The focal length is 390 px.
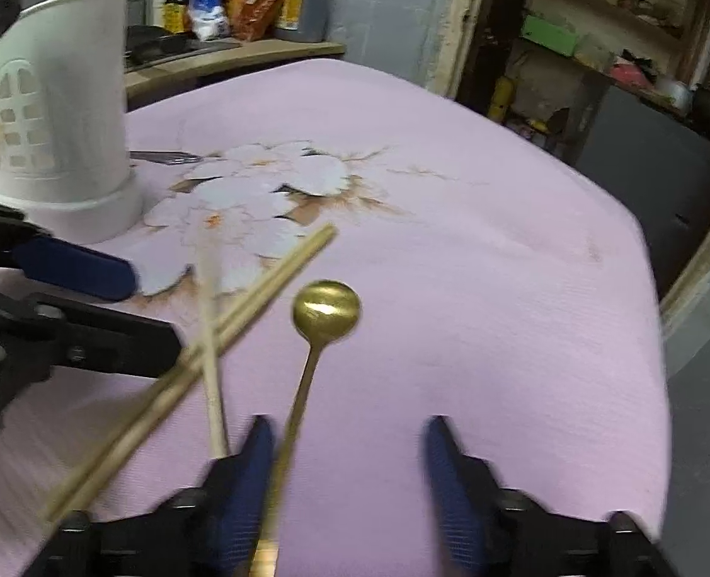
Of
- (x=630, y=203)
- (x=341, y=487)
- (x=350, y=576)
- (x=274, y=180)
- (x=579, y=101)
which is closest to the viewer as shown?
(x=350, y=576)

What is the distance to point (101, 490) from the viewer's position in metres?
0.09

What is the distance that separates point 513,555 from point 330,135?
11.64 inches

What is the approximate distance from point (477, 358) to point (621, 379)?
3.15 inches

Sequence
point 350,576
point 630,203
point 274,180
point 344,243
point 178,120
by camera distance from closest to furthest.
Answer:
1. point 350,576
2. point 344,243
3. point 274,180
4. point 178,120
5. point 630,203

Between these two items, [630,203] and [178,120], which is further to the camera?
[630,203]

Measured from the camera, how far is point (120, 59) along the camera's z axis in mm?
137

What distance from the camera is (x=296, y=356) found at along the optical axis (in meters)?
0.14

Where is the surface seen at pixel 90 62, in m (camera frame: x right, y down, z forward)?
(-0.116, -0.105, 0.121)

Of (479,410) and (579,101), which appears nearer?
(479,410)

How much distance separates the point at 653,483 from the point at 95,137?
297 millimetres

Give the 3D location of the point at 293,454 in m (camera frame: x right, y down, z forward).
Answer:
(-0.020, 0.053, 0.114)

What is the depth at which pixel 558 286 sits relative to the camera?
0.20m

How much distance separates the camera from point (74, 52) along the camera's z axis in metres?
0.11

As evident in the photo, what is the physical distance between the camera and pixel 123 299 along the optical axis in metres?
0.15

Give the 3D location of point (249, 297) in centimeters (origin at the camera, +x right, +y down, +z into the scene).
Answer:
(-4.5, 0.4, 16.2)

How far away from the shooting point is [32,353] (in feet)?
0.21

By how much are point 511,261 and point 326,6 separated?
78.3cm

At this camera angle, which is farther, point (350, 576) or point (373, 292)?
point (373, 292)

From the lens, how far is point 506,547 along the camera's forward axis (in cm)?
6.2

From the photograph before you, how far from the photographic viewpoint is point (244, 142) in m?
0.27

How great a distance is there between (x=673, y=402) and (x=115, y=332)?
1.05 meters

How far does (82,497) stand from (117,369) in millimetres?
45
